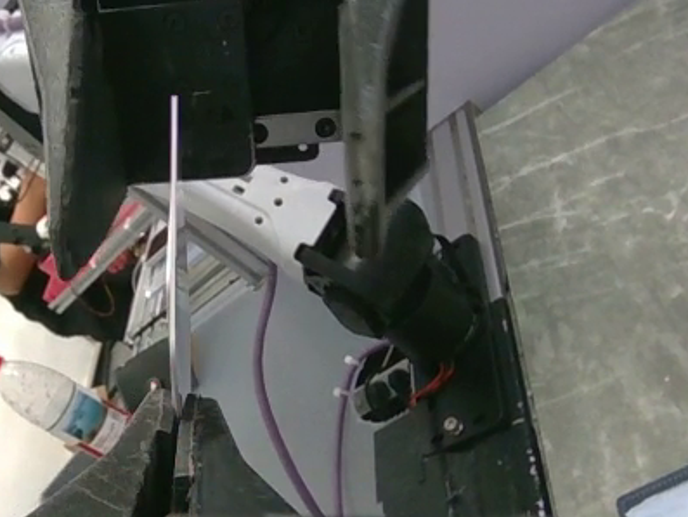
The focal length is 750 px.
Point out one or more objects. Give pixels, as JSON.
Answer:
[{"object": "credit card", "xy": [172, 245]}]

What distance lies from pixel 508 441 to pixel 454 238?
0.225 meters

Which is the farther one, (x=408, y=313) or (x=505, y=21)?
(x=505, y=21)

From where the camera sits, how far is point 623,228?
560mm

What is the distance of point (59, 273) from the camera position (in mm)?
148

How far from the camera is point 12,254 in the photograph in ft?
4.917

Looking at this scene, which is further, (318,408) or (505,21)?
(505,21)

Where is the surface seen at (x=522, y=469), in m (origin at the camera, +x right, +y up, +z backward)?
(0.110, -0.133, -0.489)

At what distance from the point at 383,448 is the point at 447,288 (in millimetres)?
131

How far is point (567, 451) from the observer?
0.478 m

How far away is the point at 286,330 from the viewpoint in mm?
798

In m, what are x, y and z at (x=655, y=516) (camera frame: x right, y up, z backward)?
(0.156, -0.132, -0.404)

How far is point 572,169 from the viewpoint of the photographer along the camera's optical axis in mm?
637

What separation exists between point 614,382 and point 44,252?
1271mm

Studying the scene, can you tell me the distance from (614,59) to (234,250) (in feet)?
1.422

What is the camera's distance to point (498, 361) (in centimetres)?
55.4

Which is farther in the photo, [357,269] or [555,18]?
[555,18]

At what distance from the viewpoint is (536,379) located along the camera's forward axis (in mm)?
531
